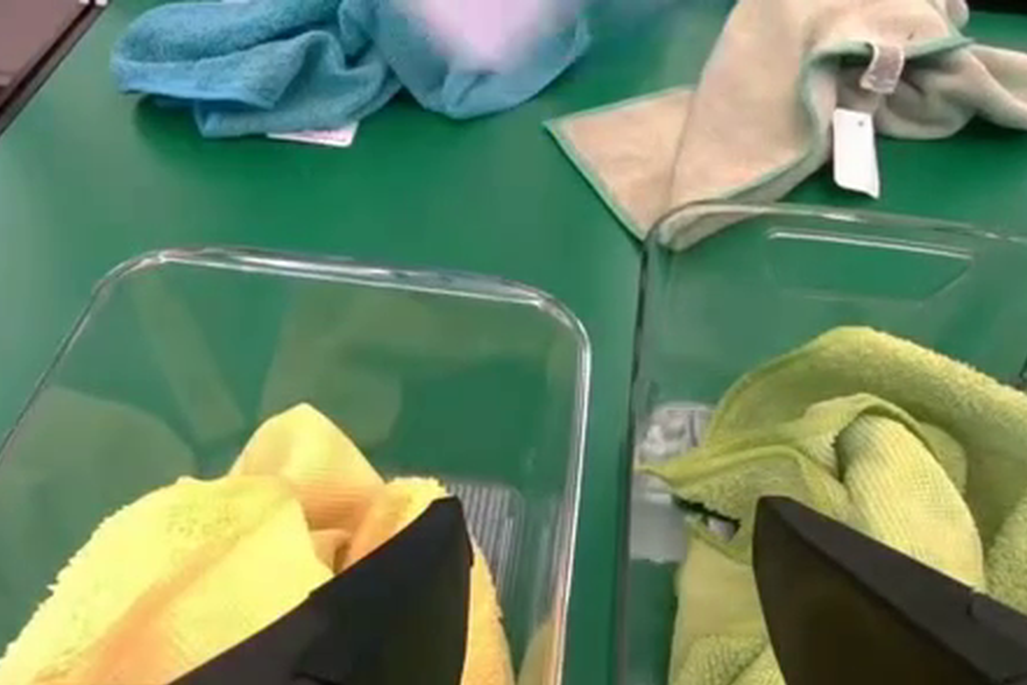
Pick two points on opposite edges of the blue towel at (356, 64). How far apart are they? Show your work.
Actual size: about 28.3 cm
Edges: (115, 72), (576, 58)
Apparent size = sqrt((576 - 115)^2 + (72 - 58)^2) = 461 px
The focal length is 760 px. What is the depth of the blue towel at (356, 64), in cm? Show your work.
Distance = focal length * actual size / apparent size = 760 * 28.3 / 461 = 46.7 cm
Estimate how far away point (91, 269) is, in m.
0.391
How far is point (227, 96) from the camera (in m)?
0.434
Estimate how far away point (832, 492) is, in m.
0.235
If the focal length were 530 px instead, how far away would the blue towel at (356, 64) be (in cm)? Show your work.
Distance = focal length * actual size / apparent size = 530 * 28.3 / 461 = 32.5 cm
